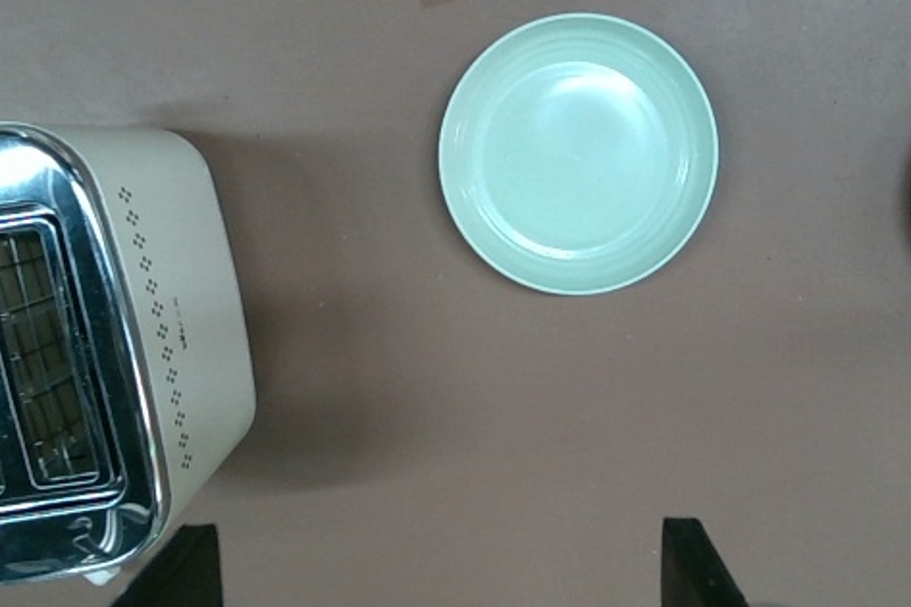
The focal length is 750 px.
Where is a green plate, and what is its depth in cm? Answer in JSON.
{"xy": [578, 135], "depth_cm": 54.6}
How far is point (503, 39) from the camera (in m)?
0.522
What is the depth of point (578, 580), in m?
0.610
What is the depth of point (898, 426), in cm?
59.1
